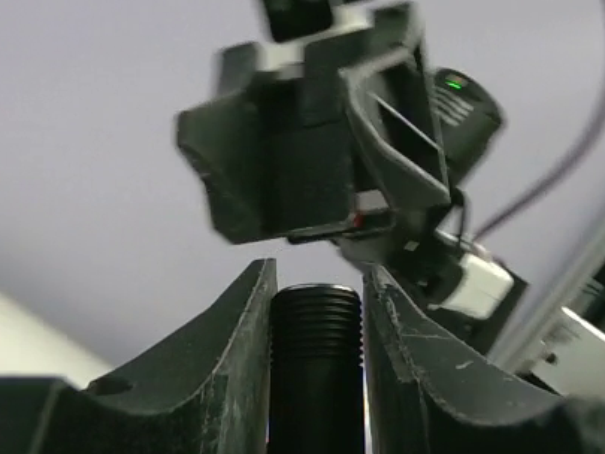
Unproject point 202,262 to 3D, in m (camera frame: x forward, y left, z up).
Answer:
(0.814, 0.138, -0.048)

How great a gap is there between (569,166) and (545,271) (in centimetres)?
15.0

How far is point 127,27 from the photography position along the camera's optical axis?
2.521 ft

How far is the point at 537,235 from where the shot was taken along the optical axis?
809 millimetres

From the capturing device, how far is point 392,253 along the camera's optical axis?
1.144 feet

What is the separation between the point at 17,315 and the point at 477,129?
65.9cm

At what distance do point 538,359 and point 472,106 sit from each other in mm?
849

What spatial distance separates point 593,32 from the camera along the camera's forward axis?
0.755 meters

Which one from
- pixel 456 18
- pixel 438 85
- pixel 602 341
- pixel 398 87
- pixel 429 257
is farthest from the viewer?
pixel 602 341

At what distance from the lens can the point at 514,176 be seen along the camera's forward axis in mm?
792

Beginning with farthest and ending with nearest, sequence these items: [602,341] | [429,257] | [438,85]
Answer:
[602,341], [429,257], [438,85]

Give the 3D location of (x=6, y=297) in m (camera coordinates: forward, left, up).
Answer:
(0.785, 0.394, -0.094)

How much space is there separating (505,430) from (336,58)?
0.819 ft

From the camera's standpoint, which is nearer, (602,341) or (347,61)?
(347,61)

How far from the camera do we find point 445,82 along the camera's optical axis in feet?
1.107

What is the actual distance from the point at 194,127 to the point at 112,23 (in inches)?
25.41

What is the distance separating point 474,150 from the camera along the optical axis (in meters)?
0.334

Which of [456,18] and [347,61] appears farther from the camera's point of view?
[456,18]

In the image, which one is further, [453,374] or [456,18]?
[456,18]

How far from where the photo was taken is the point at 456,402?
67 mm

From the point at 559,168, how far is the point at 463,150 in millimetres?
527

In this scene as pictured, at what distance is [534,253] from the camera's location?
0.814m

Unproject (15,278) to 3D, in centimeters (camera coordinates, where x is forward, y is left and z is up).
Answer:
(82.4, 40.2, -7.2)
